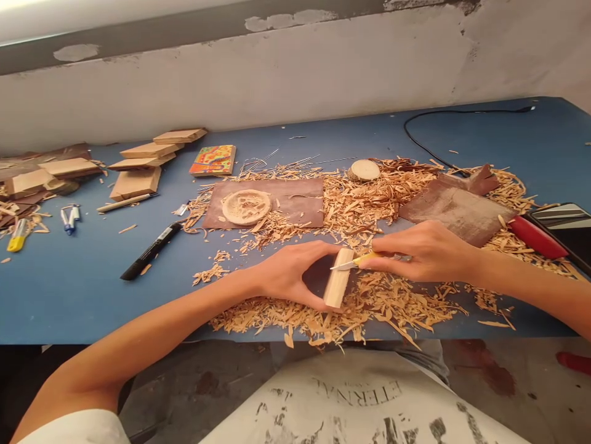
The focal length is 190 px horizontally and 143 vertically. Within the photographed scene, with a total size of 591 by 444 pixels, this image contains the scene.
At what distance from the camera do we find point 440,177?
32.6 cm

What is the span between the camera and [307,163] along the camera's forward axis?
0.416 m

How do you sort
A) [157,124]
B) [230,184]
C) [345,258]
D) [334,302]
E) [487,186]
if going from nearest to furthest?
[334,302]
[345,258]
[487,186]
[230,184]
[157,124]

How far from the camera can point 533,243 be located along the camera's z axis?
0.249 meters

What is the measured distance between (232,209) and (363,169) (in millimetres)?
266

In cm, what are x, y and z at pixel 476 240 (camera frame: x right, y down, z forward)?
(27.5, 3.8, 27.8)

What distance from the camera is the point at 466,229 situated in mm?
284

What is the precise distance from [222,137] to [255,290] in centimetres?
50.4

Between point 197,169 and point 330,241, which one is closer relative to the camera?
point 330,241

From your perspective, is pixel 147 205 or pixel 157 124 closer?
pixel 147 205

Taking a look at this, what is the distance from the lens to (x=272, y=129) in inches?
19.85

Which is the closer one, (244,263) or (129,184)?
(244,263)

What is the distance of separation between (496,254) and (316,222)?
23.3 centimetres

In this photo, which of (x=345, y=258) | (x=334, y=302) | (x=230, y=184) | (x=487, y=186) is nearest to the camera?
(x=334, y=302)

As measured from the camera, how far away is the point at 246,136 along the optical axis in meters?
0.502

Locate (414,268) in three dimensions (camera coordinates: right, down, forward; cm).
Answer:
(12.7, 6.5, 20.0)

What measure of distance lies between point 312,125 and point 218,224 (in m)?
0.400

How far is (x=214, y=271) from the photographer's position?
1.071 ft

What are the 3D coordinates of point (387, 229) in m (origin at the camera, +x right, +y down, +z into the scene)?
(0.153, 0.017, 0.313)

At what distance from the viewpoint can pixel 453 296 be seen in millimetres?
251

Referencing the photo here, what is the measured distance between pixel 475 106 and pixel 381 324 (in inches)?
25.55

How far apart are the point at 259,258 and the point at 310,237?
0.096 m

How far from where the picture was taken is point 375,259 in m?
0.216
